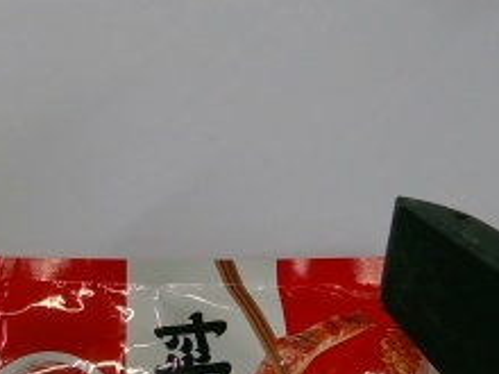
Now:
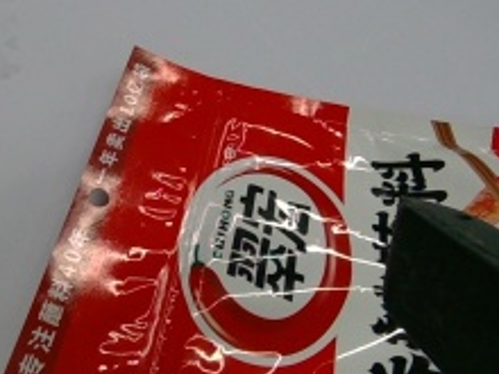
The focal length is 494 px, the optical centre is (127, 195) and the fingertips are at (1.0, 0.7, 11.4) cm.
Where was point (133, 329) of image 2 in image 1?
out of view
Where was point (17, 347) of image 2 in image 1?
out of view
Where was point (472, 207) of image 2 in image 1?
out of view
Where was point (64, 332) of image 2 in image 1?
out of view
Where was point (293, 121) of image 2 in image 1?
[64, 295]
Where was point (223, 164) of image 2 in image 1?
out of view
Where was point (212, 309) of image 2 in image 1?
out of view
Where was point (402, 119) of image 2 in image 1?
[185, 263]
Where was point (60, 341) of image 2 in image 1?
out of view
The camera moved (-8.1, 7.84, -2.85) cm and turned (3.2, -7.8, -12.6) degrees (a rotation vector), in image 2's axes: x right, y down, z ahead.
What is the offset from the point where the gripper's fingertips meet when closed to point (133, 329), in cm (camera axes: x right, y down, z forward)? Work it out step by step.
In image 1: out of view, so can't triangulate
Depth by eye ≈ 16.7 cm
Right of the camera = (x − centre x) × depth ÷ focal length = (133 − 127) × 16.7 ÷ 494 = 0.2 cm
Down from the camera = (y − centre y) × depth ÷ focal length = (329 − 195) × 16.7 ÷ 494 = 4.5 cm
From the fingertips = (right, down, depth) − fingertips = (0.2, 4.5, 16.7) − (1.0, 0.7, 11.4) = (-0.8, 3.8, 5.3) cm
Between the fingers? no
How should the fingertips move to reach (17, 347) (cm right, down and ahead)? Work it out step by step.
In image 1: out of view, so can't triangulate
Depth by eye ≈ 15.6 cm
Right of the camera = (x − centre x) × depth ÷ focal length = (17 − 127) × 15.6 ÷ 494 = -3.5 cm
Down from the camera = (y − centre y) × depth ÷ focal length = (347 − 195) × 15.6 ÷ 494 = 4.8 cm
From the fingertips = (right, down, depth) − fingertips = (-3.5, 4.8, 15.6) − (1.0, 0.7, 11.4) = (-4.5, 4.1, 4.2) cm
Between the fingers? no
